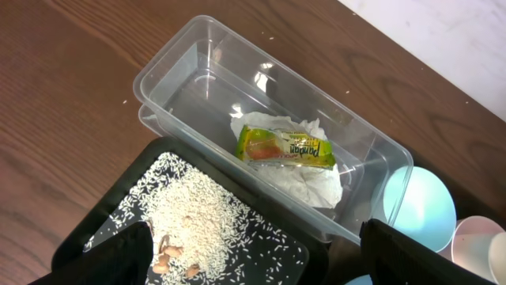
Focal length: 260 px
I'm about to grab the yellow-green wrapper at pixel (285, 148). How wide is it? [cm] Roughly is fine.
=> Something like 5 centimetres.
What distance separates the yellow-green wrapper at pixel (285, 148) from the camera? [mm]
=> Maybe 351 millimetres.
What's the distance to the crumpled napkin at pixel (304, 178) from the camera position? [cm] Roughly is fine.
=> The camera is 35 centimetres from the crumpled napkin at pixel (304, 178).
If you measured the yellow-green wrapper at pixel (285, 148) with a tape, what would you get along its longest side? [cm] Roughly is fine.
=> 13 centimetres or so.
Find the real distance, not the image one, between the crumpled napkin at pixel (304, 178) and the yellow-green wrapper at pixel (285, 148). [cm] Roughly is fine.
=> Just about 5 centimetres.
